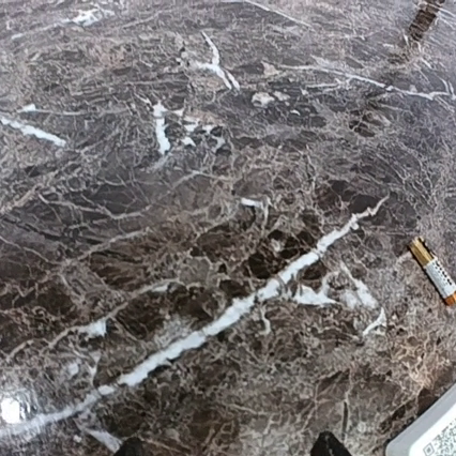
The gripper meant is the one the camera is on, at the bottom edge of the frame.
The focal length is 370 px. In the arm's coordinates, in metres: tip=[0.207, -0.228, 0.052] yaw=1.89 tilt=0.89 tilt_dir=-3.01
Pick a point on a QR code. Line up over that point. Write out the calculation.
QR code: at (451, 452)
Going straight down, the gripper lands at: (206, 444)
Error right in the image: about 0.103 m
Error up in the image: about -0.016 m
Image right, in the arm's axes = (cos(yaw), sin(yaw)) = (cos(1.89), sin(1.89)) = (-0.314, 0.949)
Image up, in the arm's axes = (-sin(yaw), cos(yaw)) = (-0.949, -0.314)
Move = error right * image right + error up * image up = 0.103 * (-0.314, 0.949) + (-0.016) * (-0.949, -0.314) = (-0.017, 0.103) m
Target = tip + move = (0.207, -0.228) + (-0.017, 0.103) = (0.190, -0.125) m
Length of the move = sqrt((-0.017)^2 + 0.103^2) = 0.104 m
Already lined up (within 0.02 m)? 0.104 >= 0.02, so no
